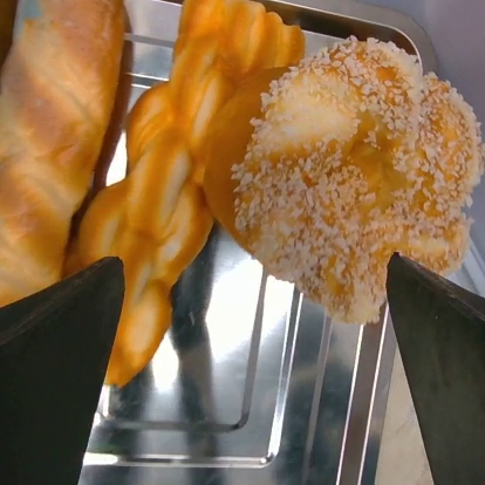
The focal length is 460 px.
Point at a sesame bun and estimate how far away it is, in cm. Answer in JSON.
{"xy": [360, 175], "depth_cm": 18.5}
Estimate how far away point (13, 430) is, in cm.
8.2
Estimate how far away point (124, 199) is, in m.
0.235
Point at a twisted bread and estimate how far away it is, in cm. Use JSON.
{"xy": [166, 175], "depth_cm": 23.6}
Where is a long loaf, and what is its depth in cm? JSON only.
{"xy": [32, 134], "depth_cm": 20.0}
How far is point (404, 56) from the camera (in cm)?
18.1
